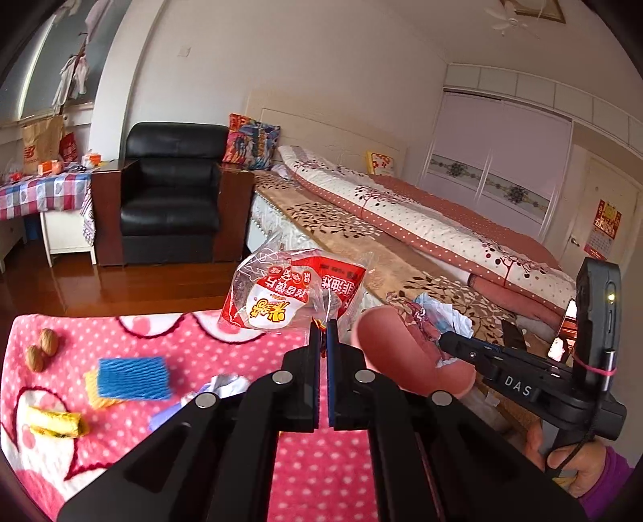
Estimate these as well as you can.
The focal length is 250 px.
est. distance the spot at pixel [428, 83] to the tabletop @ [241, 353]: 339 centimetres
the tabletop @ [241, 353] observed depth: 31 centimetres
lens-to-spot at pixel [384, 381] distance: 8 centimetres
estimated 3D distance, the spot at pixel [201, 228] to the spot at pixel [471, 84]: 334 centimetres
